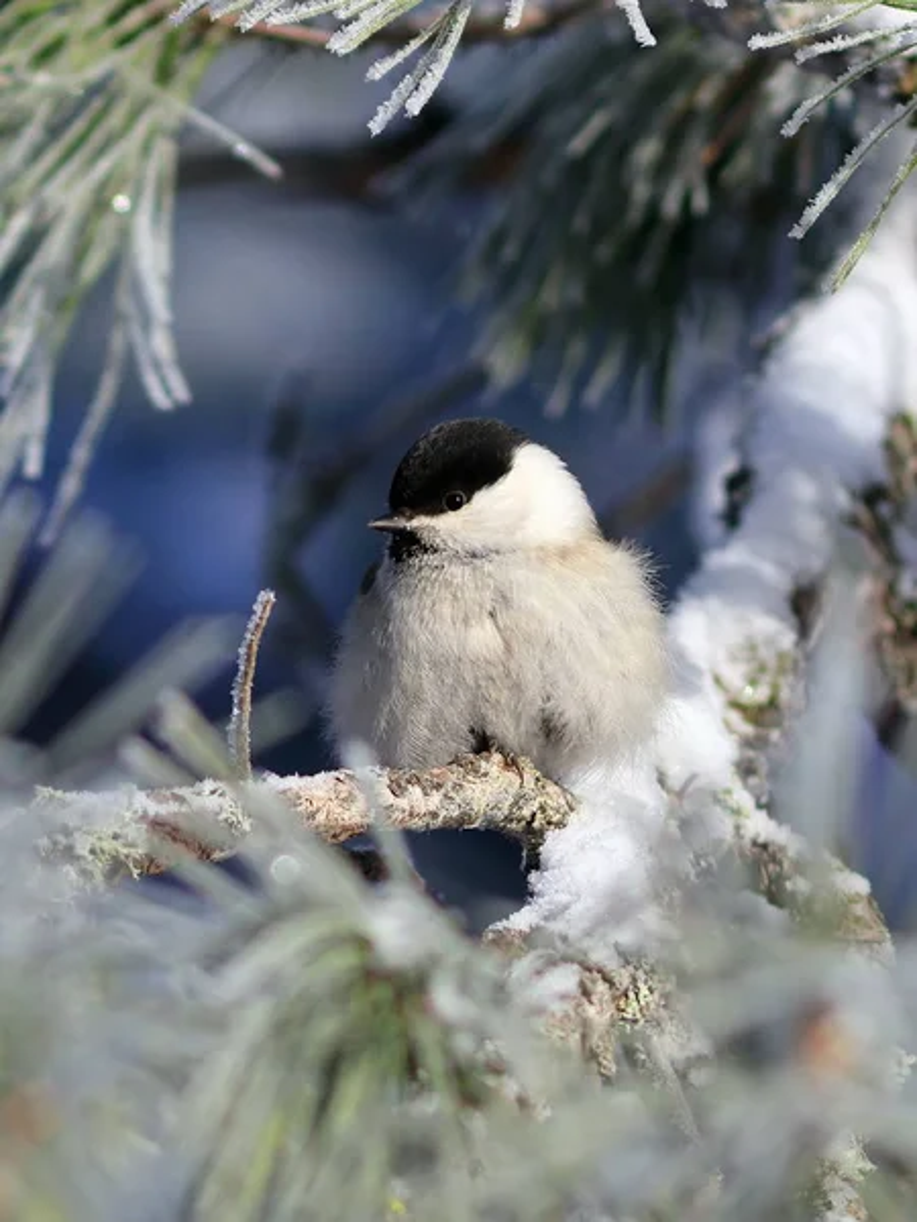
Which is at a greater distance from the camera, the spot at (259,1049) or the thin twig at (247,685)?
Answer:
the thin twig at (247,685)
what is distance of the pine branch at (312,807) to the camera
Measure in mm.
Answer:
roughly 438mm
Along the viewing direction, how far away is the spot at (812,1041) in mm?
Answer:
roughly 321mm
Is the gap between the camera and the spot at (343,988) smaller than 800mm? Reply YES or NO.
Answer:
YES
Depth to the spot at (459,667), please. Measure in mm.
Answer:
roughly 618mm
